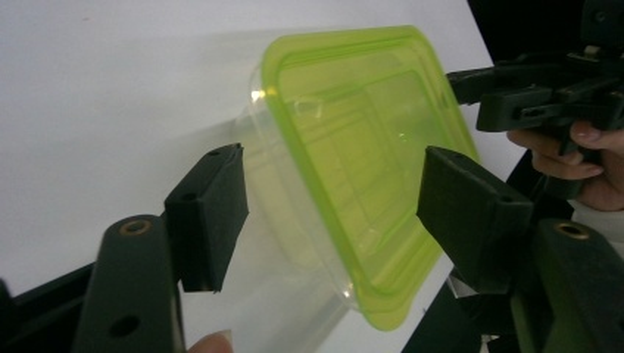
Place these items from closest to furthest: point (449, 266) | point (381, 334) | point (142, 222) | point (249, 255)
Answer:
1. point (142, 222)
2. point (249, 255)
3. point (381, 334)
4. point (449, 266)

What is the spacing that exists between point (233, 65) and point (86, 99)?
68 millimetres

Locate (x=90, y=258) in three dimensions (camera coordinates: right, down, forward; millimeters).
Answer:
(-69, 26, 100)

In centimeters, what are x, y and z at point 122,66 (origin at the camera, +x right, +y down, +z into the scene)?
(-7.2, -4.2, 12.2)

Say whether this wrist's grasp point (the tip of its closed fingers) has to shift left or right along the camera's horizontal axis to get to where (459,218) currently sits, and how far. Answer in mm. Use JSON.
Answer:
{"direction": "right", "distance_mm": 30}

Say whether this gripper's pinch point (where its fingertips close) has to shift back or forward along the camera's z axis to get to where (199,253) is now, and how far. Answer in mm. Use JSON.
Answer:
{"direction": "back", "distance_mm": 39}

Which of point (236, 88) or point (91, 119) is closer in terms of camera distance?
point (91, 119)

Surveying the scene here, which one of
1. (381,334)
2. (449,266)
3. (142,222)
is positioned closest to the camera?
(142,222)

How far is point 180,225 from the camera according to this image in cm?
7.1

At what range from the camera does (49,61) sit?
0.348 feet

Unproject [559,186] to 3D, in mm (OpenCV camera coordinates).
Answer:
(208, 9, 263)

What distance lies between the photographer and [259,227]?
0.144 metres

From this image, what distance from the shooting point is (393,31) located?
0.175 m

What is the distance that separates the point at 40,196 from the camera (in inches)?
3.76

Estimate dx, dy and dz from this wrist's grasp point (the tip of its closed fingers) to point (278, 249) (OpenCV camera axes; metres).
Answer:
(-0.025, 0.027, 0.035)

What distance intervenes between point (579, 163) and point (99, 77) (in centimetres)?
31.6

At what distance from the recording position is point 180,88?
0.445ft

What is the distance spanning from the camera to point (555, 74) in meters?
0.223

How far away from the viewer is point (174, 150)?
12.7 cm

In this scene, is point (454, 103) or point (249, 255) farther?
point (454, 103)

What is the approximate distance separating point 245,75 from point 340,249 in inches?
4.03

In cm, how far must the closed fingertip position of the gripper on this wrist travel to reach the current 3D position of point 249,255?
5.2

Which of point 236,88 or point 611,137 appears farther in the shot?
point 611,137

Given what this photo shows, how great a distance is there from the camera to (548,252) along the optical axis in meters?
0.064

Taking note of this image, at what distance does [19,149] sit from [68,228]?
28 mm

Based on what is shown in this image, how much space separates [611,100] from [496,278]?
0.178 metres

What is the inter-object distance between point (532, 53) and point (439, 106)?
0.125m
